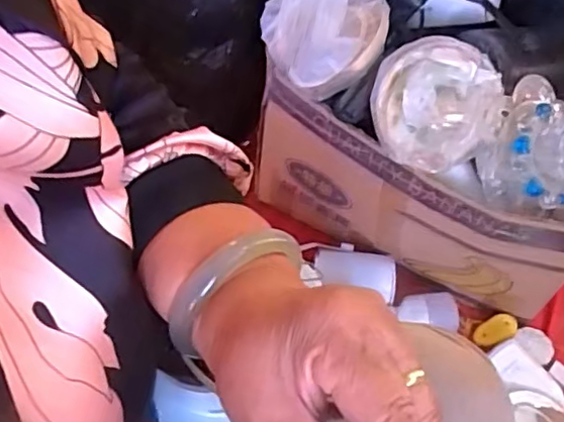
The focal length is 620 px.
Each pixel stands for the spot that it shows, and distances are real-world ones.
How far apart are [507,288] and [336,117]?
1.033ft

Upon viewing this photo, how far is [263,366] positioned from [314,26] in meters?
0.538

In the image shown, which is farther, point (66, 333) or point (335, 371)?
point (66, 333)

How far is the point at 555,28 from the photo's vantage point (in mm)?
722

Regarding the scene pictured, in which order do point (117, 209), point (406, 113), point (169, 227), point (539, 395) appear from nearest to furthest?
point (117, 209)
point (169, 227)
point (406, 113)
point (539, 395)

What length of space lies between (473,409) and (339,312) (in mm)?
193

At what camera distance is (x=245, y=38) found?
890mm

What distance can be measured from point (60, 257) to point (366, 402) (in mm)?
131

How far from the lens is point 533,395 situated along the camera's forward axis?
0.778 metres

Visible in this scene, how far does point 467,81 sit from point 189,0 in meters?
0.421

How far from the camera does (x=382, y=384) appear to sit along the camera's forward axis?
21.0 cm

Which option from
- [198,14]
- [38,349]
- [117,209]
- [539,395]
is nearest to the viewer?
[38,349]

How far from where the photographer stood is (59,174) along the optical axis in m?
0.218

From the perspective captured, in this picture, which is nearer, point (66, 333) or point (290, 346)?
point (290, 346)

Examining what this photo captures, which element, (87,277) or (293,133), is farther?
(293,133)

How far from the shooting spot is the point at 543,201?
26.18 inches

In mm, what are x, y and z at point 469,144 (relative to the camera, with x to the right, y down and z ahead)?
(202, -71, 666)

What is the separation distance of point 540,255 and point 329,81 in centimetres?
30.9

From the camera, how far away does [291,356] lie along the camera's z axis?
0.728 feet

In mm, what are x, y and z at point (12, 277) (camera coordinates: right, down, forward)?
(-100, 25, 229)

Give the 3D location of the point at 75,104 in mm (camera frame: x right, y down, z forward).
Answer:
(-71, -36, 210)

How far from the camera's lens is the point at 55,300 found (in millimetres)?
243

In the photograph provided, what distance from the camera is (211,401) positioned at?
1.163ft
